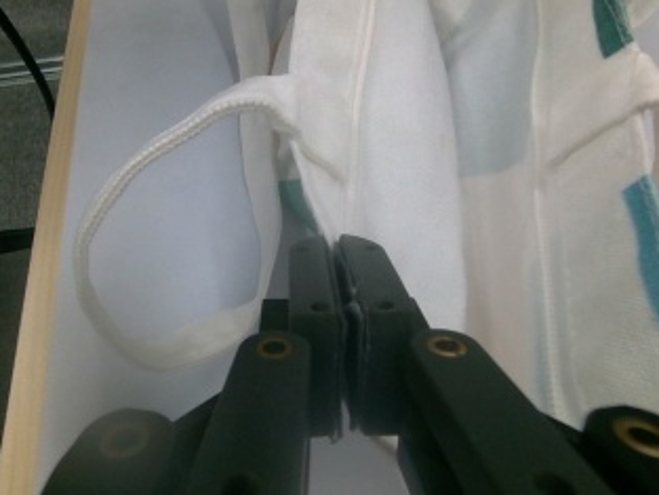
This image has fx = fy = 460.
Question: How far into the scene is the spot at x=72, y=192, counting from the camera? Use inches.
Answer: 9.9 inches

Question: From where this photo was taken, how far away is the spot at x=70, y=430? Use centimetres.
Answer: 19.5 centimetres

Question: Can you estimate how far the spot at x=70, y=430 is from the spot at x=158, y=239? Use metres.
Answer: 0.101 metres

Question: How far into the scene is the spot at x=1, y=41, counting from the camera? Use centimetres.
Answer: 120.5 centimetres

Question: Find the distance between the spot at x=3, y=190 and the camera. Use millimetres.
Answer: 998 millimetres

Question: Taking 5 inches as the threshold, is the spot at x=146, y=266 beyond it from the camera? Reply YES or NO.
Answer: YES

